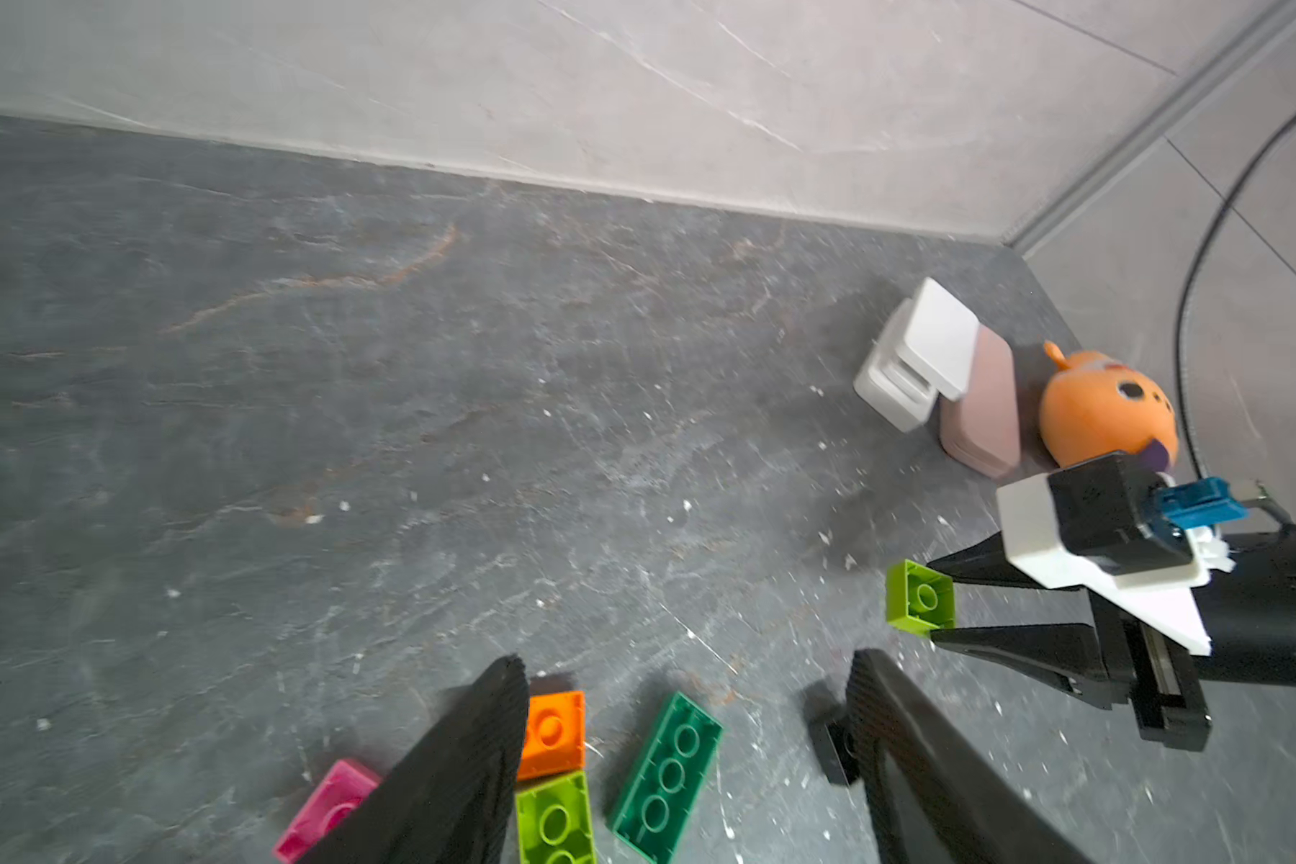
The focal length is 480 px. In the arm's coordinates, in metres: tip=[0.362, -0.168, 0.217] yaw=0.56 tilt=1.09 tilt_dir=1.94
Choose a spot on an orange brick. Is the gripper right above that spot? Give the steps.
Orange brick: pixel (550, 731)
Spot straight below the gripper: (563, 730)
Offset right in the picture ~ -0.006 m
Offset up in the picture ~ -0.001 m
Picture right, in the arm's axes = (cos(yaw), sin(yaw)) = (cos(0.56), sin(0.56)) = (0.847, 0.531)
Picture up, in the arm's axes = (-sin(yaw), cos(yaw)) = (-0.531, 0.847)
Move = offset right * picture right + offset up * picture up = -0.006 * (0.847, 0.531) + (-0.001) * (-0.531, 0.847) = (-0.005, -0.004) m
Goal = tip + move = (0.362, -0.168) + (-0.005, -0.004) = (0.357, -0.172) m
Distance to move = sqrt((-0.005)**2 + (-0.004)**2) = 0.006 m
Lined up (within 0.02 m)? 0.006 < 0.02, so yes
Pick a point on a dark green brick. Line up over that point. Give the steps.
Dark green brick: pixel (667, 773)
Spot straight below the gripper: (563, 730)
Offset right in the picture ~ 0.055 m
Offset up in the picture ~ -0.018 m
Picture right, in the arm's axes = (cos(yaw), sin(yaw)) = (cos(0.56), sin(0.56)) = (0.847, 0.531)
Picture up, in the arm's axes = (-sin(yaw), cos(yaw)) = (-0.531, 0.847)
Move = offset right * picture right + offset up * picture up = 0.055 * (0.847, 0.531) + (-0.018) * (-0.531, 0.847) = (0.056, 0.014) m
Goal = tip + move = (0.362, -0.168) + (0.056, 0.014) = (0.418, -0.154) m
Distance to move = sqrt(0.056**2 + 0.014**2) = 0.058 m
Lined up to begin with (within 0.02 m)? 0.058 >= 0.02, so no
